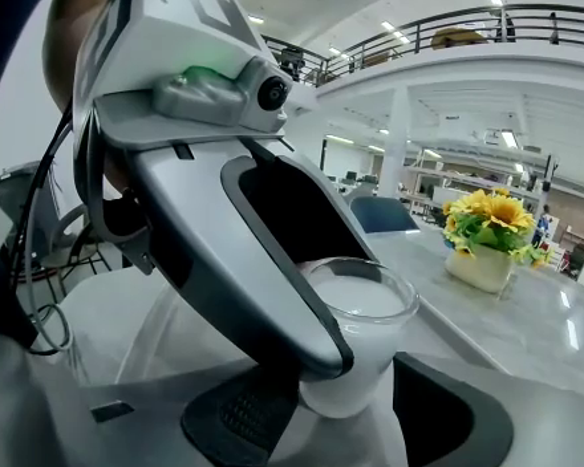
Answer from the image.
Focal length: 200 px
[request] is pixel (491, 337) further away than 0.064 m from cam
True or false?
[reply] true
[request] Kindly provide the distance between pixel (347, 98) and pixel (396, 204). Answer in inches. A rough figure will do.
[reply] 145 in
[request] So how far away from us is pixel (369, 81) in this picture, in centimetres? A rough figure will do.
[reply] 282 cm
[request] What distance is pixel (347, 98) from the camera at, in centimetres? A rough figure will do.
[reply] 339 cm
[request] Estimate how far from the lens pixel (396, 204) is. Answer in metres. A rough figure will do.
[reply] 0.73 m
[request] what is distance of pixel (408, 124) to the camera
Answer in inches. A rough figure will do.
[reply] 97 in
